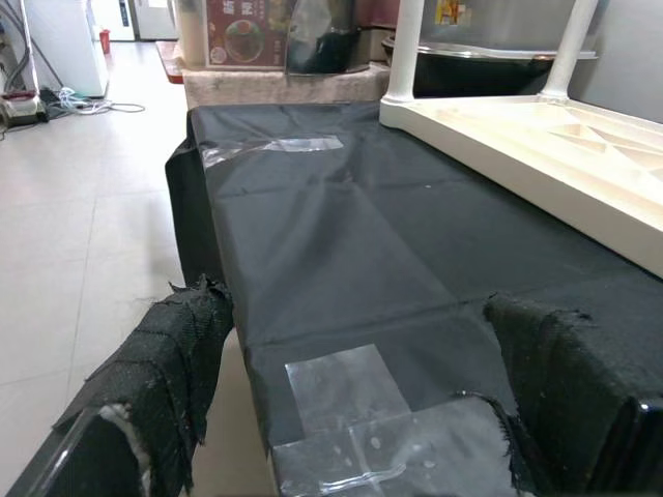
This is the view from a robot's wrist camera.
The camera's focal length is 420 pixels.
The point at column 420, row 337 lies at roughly 0.274 m from the camera.
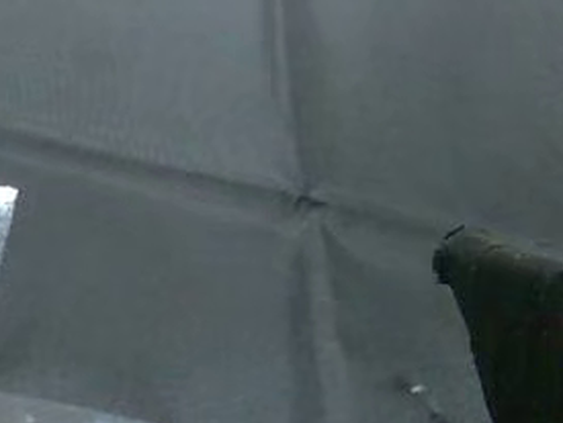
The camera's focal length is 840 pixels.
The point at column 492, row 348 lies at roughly 0.101 m from the camera.
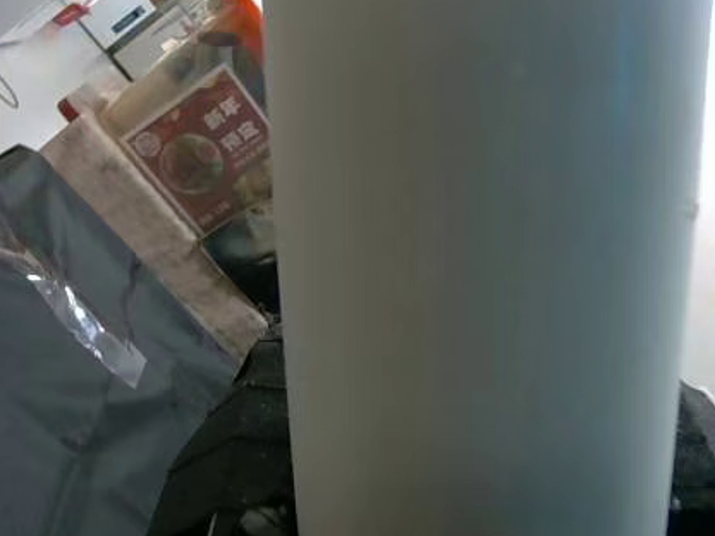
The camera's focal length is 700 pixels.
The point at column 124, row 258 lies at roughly 0.690 m from the camera.
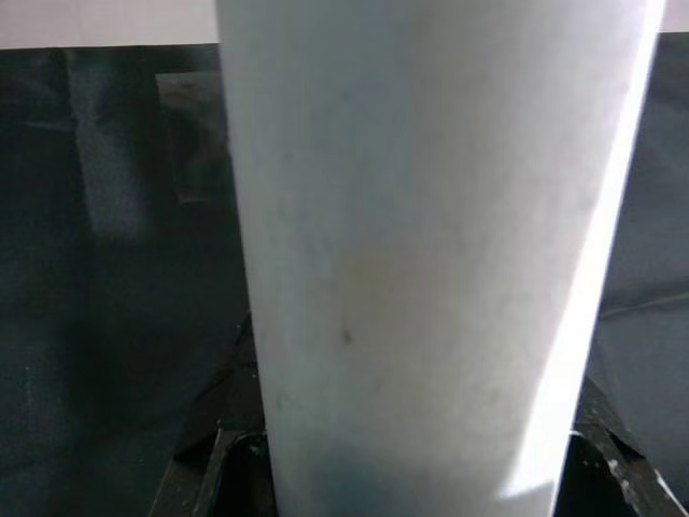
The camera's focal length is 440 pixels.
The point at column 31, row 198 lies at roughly 0.177 m from the camera.
